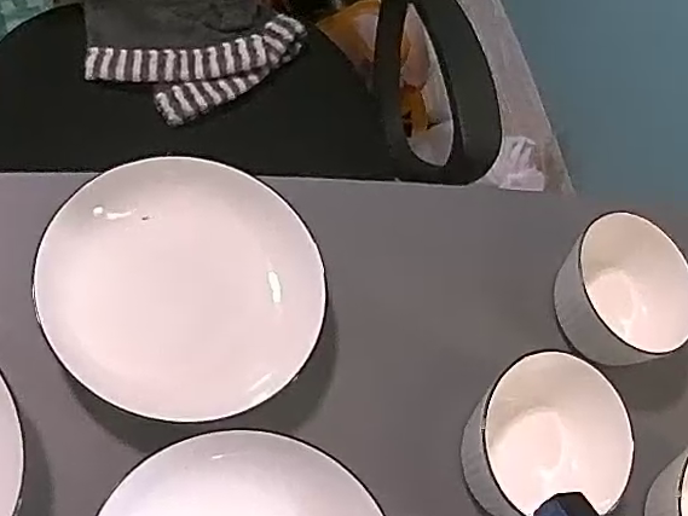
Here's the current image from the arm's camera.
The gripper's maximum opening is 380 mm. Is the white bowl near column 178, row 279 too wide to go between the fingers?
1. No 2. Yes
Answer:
1
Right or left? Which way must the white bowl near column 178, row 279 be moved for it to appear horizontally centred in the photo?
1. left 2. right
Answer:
2
